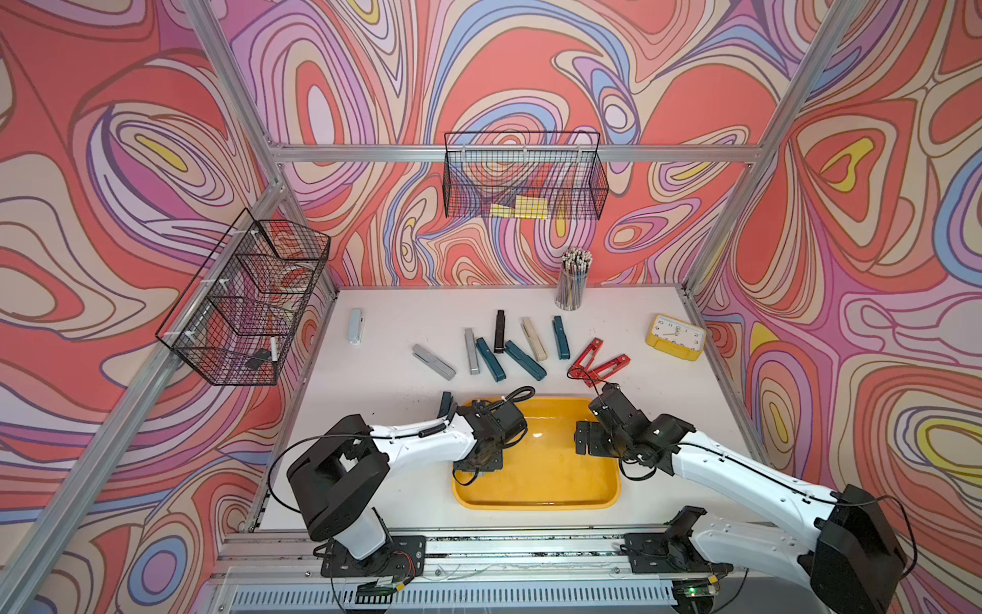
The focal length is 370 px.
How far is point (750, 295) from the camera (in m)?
0.983
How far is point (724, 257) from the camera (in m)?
1.098
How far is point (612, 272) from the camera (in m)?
1.250
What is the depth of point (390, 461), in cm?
46.5
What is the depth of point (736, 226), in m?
1.046
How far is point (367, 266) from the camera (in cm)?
120.3
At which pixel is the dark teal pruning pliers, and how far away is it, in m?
(446, 403), 0.939 m
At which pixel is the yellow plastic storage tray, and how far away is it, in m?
(544, 470), 0.851 m
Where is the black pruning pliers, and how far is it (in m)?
(499, 329), 1.088 m
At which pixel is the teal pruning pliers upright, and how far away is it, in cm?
(563, 344), 104.7 cm
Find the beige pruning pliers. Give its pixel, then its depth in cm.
(538, 349), 104.4 cm
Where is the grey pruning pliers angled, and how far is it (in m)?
(420, 351), 1.048 m
